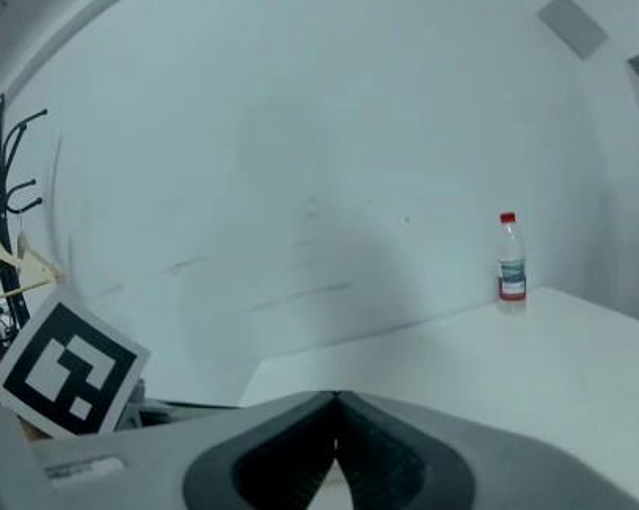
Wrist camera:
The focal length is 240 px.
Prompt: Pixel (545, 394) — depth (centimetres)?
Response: 21.4 centimetres

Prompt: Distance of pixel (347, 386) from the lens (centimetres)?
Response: 39.2 centimetres

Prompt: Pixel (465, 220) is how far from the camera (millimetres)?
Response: 520 millimetres

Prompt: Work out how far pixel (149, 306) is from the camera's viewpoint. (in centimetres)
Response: 59.7 centimetres

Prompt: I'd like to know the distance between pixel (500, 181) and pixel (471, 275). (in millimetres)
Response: 258 millimetres

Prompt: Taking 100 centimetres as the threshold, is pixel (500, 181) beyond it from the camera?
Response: no

